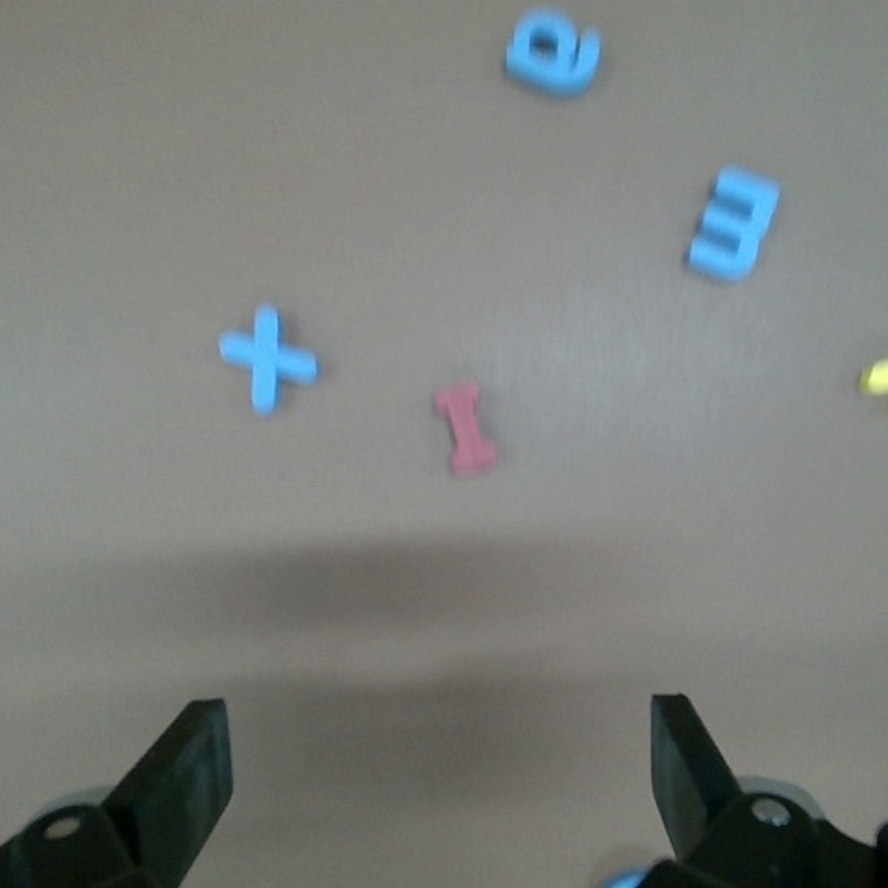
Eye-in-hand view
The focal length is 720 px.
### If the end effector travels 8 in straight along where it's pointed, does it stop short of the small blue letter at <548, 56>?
no

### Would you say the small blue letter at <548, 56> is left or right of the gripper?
right

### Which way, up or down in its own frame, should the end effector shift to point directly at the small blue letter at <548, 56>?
up

